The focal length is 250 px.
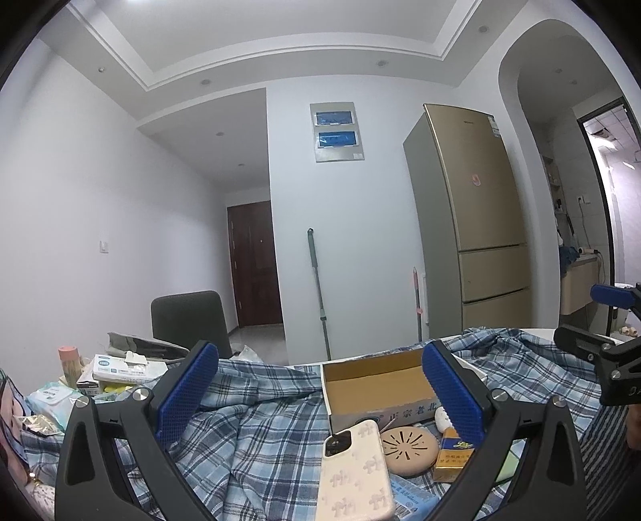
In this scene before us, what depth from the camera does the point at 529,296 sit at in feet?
3.43

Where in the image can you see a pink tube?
(70, 361)

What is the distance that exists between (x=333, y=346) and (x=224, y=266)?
2955mm

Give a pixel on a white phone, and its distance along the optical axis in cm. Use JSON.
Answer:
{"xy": [357, 473], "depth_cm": 17.4}

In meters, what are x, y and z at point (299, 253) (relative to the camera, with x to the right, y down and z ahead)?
(-0.127, -0.107, 1.533)

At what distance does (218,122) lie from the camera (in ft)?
6.34

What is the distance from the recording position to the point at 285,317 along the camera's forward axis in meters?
1.53

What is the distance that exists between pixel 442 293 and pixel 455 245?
13.02 inches

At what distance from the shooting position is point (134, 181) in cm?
161.5

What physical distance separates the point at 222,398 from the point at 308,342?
48.00 inches

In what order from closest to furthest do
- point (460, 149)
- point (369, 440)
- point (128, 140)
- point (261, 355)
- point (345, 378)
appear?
point (369, 440), point (345, 378), point (460, 149), point (128, 140), point (261, 355)

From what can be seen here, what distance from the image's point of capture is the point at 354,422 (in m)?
0.26

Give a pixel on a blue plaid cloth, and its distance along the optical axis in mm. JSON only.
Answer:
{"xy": [261, 433], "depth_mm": 287}

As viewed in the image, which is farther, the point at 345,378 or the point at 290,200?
the point at 290,200

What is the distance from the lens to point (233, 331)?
3.88 m

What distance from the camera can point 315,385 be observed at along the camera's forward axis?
0.43m

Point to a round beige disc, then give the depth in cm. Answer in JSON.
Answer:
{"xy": [409, 445], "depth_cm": 21.6}

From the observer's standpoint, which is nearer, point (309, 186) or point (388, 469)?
point (388, 469)

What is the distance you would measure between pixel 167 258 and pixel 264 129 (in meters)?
1.69

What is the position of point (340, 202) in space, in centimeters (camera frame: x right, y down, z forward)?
(13.1, -43.6, 153.7)

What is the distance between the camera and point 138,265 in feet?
5.59
